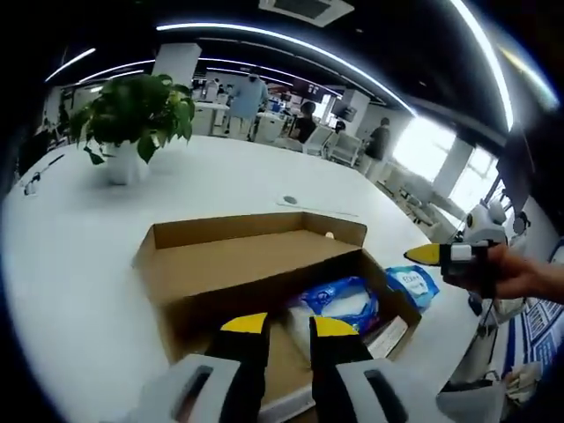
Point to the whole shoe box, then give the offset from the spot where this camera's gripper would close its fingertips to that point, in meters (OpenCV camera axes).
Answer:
(263, 273), offset (-0.025, -0.004, 0.065)

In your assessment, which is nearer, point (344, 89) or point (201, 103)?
point (201, 103)

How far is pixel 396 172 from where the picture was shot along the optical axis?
376.1 cm

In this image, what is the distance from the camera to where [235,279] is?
0.567ft

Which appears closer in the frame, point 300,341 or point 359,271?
point 300,341

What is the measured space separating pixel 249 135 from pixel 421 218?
9.623 ft

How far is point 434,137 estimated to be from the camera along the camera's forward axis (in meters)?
3.042

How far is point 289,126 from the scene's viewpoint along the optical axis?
2.734m

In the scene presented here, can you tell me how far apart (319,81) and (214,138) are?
588.0cm

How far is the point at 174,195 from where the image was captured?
372mm

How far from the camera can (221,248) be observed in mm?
259

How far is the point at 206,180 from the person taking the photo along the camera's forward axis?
466 millimetres

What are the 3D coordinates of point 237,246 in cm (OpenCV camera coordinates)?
(-8.1, 2.5, 27.4)

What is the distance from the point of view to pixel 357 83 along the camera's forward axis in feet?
11.975

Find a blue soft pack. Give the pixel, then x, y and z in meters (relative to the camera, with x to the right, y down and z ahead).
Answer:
[340, 300], at (0.068, 0.095, 0.232)

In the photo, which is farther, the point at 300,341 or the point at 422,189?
the point at 422,189

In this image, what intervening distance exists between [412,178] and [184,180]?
14.605 feet

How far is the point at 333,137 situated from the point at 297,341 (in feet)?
10.338

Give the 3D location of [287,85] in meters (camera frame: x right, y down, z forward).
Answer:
(-0.090, -4.659, 4.650)
